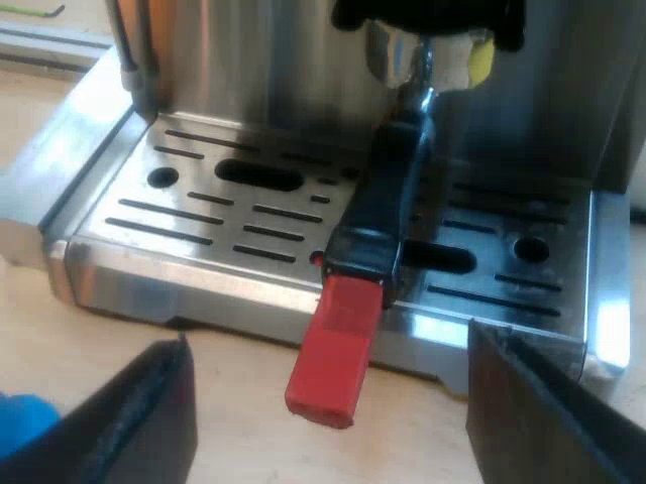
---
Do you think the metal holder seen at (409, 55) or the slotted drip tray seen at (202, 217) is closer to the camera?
metal holder

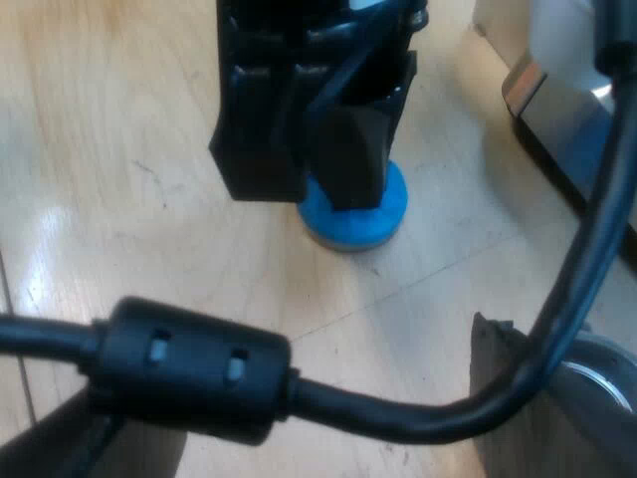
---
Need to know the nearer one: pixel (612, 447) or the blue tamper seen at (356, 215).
pixel (612, 447)

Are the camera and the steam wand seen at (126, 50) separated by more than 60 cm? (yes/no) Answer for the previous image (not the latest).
no

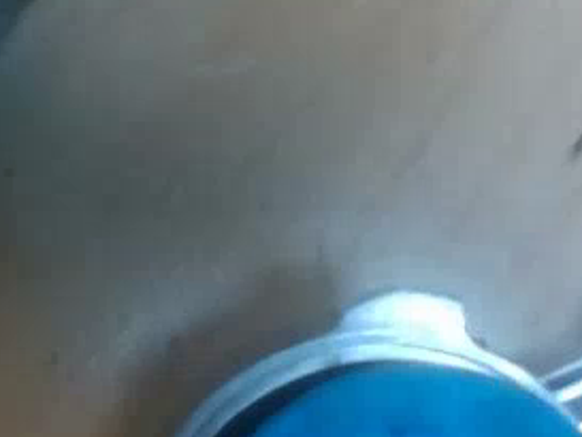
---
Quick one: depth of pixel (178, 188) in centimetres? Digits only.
18.4

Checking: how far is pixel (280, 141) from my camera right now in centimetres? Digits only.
18.6

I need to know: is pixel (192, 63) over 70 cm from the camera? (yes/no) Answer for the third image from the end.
no

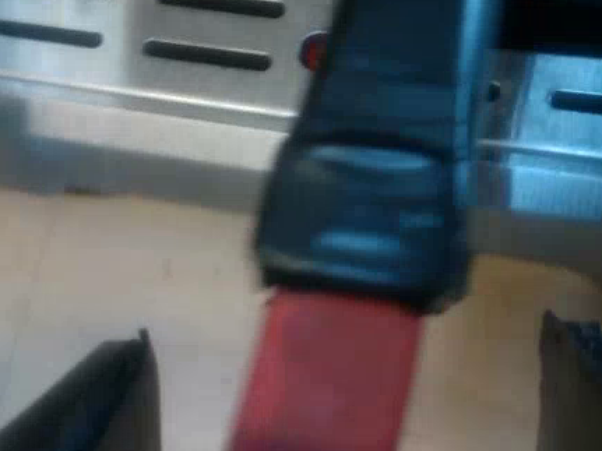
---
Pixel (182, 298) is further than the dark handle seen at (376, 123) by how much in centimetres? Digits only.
16.1

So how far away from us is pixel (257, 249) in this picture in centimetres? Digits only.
11.6

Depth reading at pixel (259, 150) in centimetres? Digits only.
23.0

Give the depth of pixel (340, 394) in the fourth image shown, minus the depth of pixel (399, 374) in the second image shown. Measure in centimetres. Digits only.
-13.6

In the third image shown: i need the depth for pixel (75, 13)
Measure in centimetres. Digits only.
18.4

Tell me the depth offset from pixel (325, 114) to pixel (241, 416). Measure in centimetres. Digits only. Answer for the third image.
-4.9

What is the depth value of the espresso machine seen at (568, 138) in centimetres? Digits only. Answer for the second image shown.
26.3

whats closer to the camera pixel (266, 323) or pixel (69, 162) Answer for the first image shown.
pixel (266, 323)

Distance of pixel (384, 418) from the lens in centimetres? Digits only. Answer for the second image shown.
8.8

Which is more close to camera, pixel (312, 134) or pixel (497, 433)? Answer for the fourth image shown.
pixel (312, 134)

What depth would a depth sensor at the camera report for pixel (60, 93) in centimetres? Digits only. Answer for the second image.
30.9

